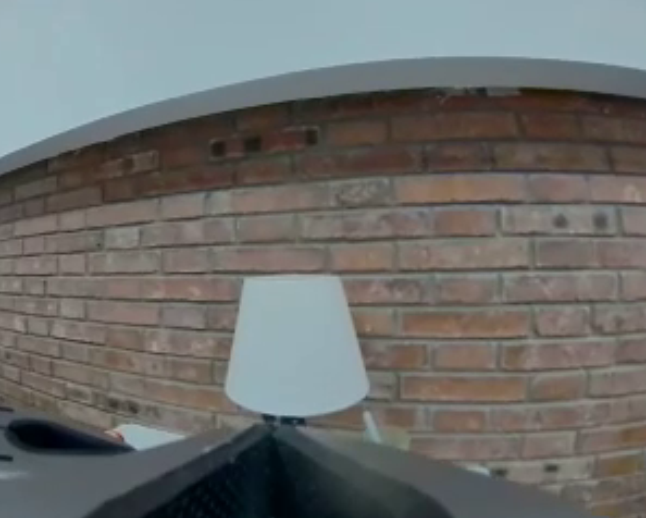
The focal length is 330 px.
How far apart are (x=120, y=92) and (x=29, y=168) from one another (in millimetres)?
539

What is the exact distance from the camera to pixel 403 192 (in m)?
0.560

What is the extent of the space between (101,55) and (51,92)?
16.1 centimetres

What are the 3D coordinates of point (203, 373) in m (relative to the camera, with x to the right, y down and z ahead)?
(-0.242, 0.235, 0.620)

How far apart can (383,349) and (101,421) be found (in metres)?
0.724

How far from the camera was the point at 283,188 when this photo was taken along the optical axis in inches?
23.50

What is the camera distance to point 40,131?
1.800 feet

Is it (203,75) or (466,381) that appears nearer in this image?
(203,75)

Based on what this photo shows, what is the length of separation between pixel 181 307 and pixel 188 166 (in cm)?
29.5

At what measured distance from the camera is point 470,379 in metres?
0.531

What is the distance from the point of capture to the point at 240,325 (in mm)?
432

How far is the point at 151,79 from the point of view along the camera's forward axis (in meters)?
0.496

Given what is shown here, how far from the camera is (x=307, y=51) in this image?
0.450 metres

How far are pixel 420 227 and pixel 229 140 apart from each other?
40.0cm

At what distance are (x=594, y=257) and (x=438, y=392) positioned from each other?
364mm

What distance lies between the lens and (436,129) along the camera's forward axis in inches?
21.64

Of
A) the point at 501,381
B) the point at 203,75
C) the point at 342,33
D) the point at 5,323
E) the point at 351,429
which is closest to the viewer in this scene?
the point at 342,33

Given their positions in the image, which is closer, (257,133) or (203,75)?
(203,75)

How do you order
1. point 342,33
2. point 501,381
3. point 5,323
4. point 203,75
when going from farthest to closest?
point 5,323 → point 501,381 → point 203,75 → point 342,33

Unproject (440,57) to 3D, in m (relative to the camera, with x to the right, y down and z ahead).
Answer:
(0.171, -0.285, 0.421)

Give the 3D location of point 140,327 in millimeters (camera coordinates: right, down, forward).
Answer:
(-403, 152, 651)

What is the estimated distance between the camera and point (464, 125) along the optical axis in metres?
0.541

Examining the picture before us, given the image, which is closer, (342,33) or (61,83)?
(342,33)
